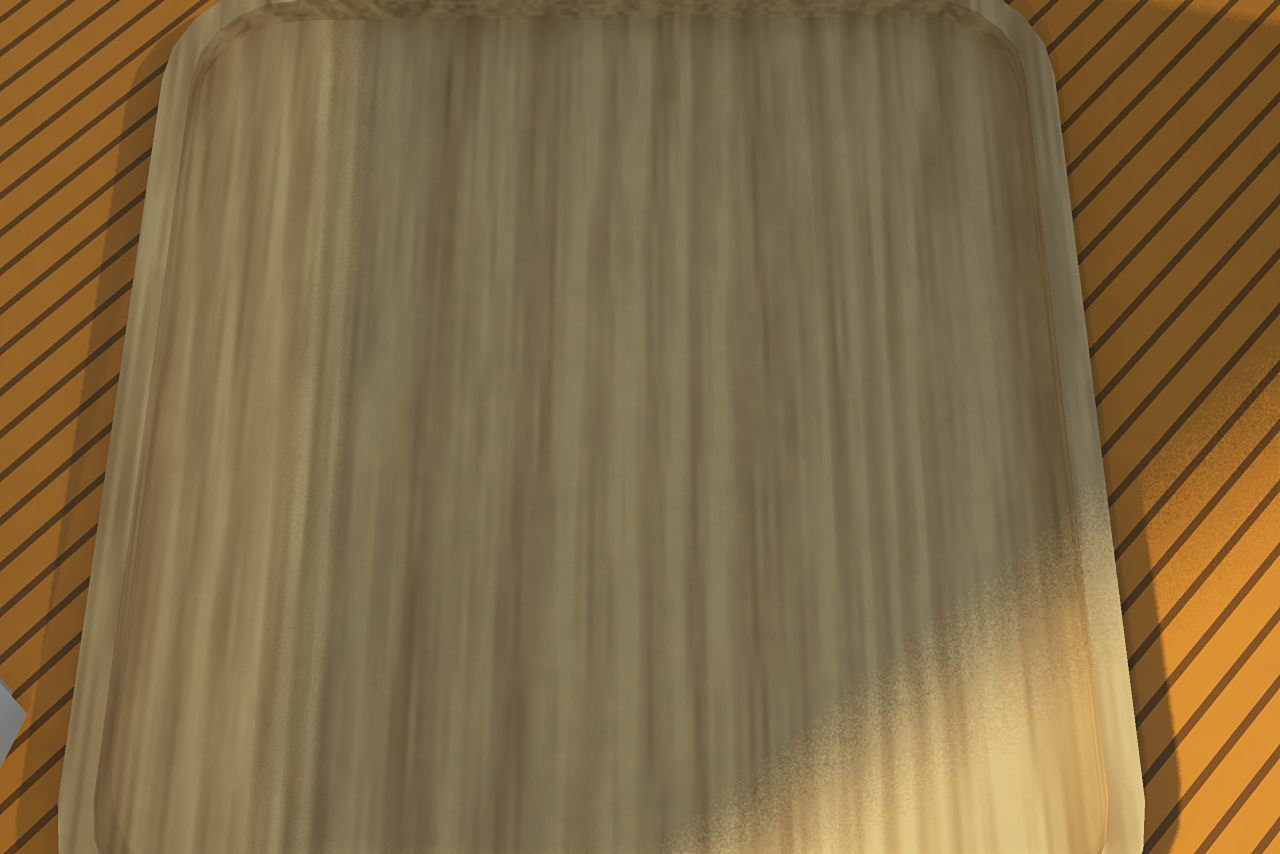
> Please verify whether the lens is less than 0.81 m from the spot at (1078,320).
Yes
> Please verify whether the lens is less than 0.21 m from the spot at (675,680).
No
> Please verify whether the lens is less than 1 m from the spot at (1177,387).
Yes
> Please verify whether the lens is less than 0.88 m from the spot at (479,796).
Yes
